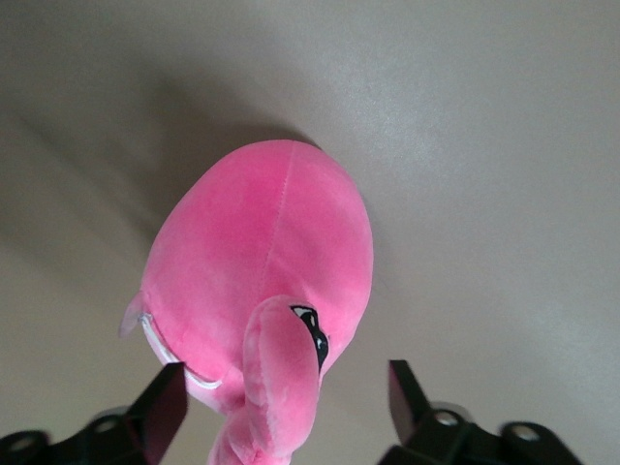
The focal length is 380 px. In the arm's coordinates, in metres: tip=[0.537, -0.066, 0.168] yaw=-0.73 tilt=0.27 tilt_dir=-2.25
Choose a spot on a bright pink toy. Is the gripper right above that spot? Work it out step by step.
Bright pink toy: at (253, 295)
Spot straight below the gripper: (287, 370)
Gap right in the image ≈ -0.016 m
Gap up in the image ≈ 0.024 m
Image right, in the arm's axes = (cos(yaw), sin(yaw)) = (cos(-0.73), sin(-0.73)) = (0.745, -0.667)
Image up, in the arm's axes = (-sin(yaw), cos(yaw)) = (0.667, 0.745)
Move = gap right * image right + gap up * image up = -0.016 * (0.745, -0.667) + 0.024 * (0.667, 0.745) = (0.004, 0.029) m
New position = tip + move = (0.537, -0.066) + (0.004, 0.029) = (0.541, -0.037) m
Distance to move = sqrt(0.004^2 + 0.029^2) = 0.029 m
Lined up (within 0.02 m)? 0.029 >= 0.02, so no
